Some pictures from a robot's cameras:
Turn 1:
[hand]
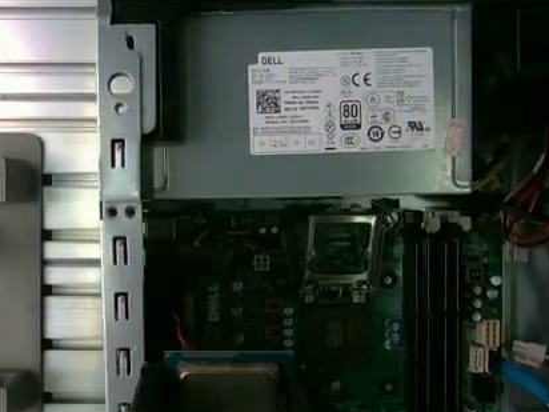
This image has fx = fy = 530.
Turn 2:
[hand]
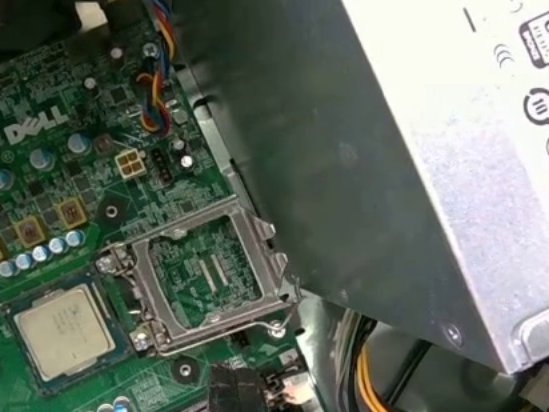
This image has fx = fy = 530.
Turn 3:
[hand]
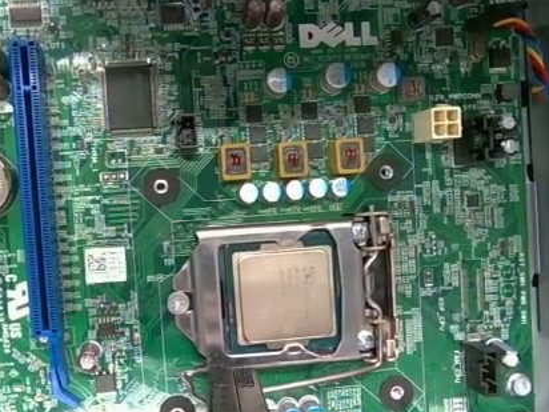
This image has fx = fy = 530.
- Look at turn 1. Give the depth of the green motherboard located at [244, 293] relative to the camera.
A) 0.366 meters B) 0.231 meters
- A) 0.366 meters
